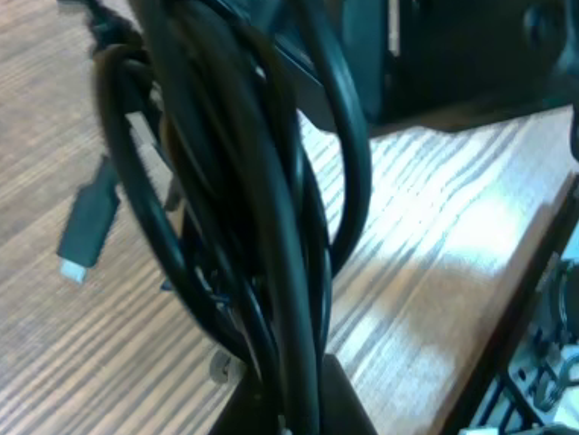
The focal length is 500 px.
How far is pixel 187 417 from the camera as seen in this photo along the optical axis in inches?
9.76

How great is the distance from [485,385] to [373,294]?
11.3 cm

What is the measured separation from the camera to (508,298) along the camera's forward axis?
1.299 ft

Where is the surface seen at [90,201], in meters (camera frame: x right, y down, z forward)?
(-0.093, -0.008, 0.232)

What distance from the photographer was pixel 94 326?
229 millimetres

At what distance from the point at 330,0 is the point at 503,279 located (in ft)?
1.089

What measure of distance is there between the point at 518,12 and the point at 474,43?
1.1 centimetres

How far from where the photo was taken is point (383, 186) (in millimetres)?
337

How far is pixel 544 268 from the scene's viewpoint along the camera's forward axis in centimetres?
40.5

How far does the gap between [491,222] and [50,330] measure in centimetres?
32.5

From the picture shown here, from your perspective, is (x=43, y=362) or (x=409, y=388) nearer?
(x=43, y=362)

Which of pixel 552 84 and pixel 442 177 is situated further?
pixel 442 177

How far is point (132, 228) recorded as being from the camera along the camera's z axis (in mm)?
243

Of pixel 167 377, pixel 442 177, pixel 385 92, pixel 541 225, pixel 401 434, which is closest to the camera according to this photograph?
pixel 385 92

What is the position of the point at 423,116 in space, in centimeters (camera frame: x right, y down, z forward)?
(3.4, -2.5, 12.3)

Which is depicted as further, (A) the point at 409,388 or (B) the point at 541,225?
(B) the point at 541,225

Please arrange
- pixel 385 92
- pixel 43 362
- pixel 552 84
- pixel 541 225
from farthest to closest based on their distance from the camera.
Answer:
pixel 541 225, pixel 43 362, pixel 385 92, pixel 552 84

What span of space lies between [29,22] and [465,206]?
312 mm

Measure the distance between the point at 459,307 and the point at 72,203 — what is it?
0.273 metres

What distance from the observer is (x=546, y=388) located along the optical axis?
361 millimetres

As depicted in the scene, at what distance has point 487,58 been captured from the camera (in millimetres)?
109

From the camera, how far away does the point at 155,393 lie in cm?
24.1

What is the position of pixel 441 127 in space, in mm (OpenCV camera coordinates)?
(40, -24, 129)
